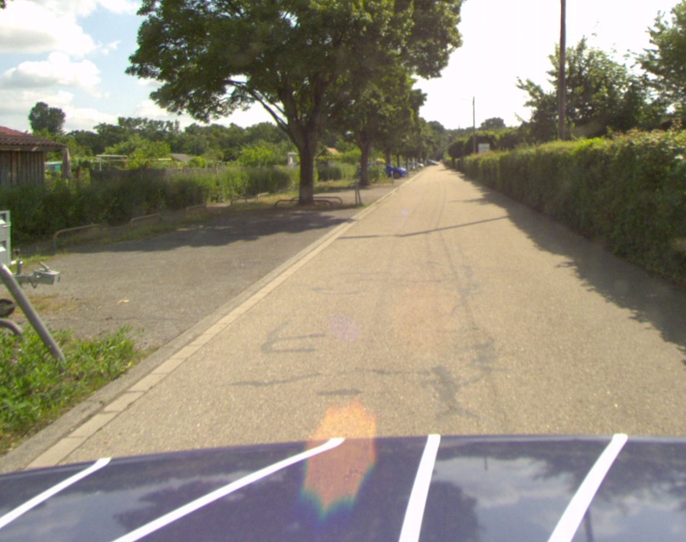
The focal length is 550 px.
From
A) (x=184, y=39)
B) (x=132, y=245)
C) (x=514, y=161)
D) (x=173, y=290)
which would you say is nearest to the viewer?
(x=173, y=290)

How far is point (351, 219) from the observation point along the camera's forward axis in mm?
15412

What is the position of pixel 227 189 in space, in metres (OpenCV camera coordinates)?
(-4.72, -3.60, 24.64)

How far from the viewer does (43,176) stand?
1795 cm

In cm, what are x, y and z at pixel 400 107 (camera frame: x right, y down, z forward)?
(383, -1038, 3420)

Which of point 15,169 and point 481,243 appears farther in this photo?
point 15,169

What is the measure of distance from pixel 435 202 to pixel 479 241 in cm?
980

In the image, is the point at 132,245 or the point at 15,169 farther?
the point at 15,169

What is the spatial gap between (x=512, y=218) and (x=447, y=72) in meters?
9.90

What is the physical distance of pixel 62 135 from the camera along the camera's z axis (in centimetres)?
6810

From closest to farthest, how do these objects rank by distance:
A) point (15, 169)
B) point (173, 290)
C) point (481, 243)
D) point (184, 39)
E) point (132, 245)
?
point (173, 290) → point (481, 243) → point (132, 245) → point (184, 39) → point (15, 169)

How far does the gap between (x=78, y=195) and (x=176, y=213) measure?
505 centimetres

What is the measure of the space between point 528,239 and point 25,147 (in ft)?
45.8

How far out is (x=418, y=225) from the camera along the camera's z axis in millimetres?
13301

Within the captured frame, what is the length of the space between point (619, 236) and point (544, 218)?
216 inches

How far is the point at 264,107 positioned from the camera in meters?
18.6

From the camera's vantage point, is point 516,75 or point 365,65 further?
point 516,75

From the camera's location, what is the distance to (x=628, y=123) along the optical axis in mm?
18193

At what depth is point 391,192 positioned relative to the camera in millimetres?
27141

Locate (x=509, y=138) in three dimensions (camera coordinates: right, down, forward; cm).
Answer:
(1698, -1308, 5234)

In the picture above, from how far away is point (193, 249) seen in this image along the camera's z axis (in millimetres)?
11581

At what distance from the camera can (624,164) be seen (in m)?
7.09

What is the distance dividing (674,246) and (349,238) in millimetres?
6950
